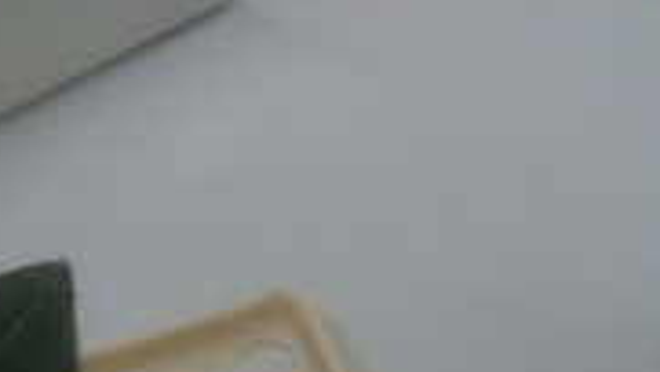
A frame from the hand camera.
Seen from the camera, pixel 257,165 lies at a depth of 0.30 m.
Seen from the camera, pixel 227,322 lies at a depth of 0.23 m.
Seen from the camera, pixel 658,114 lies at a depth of 0.29 m.
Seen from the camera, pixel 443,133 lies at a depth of 0.30 m.
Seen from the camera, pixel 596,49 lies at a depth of 0.33 m.
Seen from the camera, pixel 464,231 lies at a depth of 0.26 m.
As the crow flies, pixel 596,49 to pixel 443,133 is 0.08 m.
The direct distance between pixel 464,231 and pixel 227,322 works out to 0.08 m.
